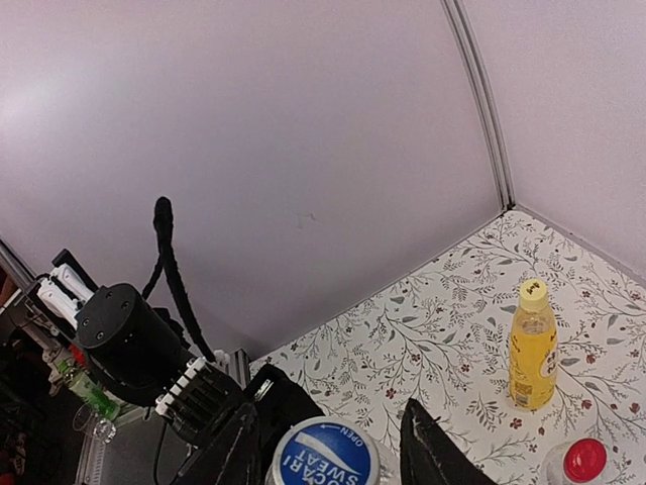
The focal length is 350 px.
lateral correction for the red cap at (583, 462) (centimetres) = 17.5 to the right
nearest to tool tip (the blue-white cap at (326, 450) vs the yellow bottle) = blue-white cap
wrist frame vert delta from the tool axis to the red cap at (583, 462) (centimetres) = 11.4 down
